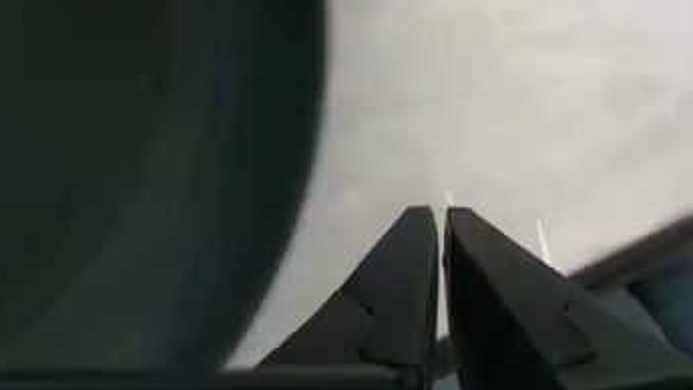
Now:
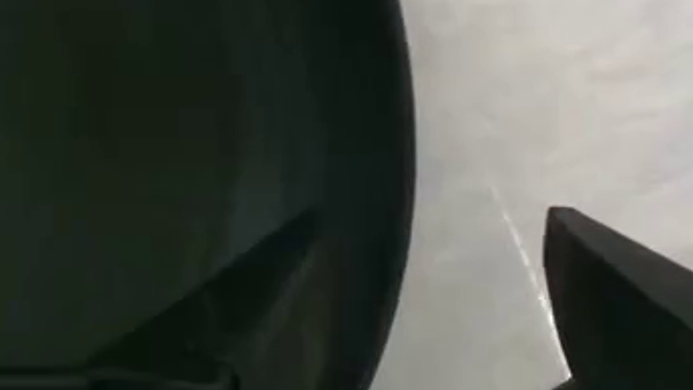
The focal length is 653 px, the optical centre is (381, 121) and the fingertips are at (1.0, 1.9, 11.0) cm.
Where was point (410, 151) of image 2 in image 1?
[321, 92]
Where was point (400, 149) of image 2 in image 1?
[310, 94]
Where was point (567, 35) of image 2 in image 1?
[516, 22]
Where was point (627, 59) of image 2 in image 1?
[568, 48]
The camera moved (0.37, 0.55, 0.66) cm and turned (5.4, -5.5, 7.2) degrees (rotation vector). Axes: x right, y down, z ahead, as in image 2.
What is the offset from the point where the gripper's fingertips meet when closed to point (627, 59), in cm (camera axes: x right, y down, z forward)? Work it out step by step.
Same point in image 1: (568, 48)
Lens distortion: small
Without the rotation = (568, 48) rotated by (-5.4, 5.5, -7.2) degrees = (629, 81)
Shift in y = 81 - 59 = 22 px
Pixels from centre = 81 - 121 = -40 px
Depth = (focal length * move down - pixels from centre * move ahead) / shift = (653 * 0.55 - (-40) * 0.66) / 22 = (359.15 - (-26.4)) / 22 = 385.55 / 22 = 17.5 cm
Right of the camera = (x - centre x) * depth / focal length = (627 - 381) * 17.5 / 653 = 6.6 cm
Down from the camera = (y - centre y) * depth / focal length = (59 - 121) * 17.5 / 653 = -1.7 cm
From the fingertips = (right, down, depth) - fingertips = (6.6, -1.7, 17.5) - (1.0, 1.9, 11.0) = (5.6, -3.6, 6.5) cm
Between the fingers? no
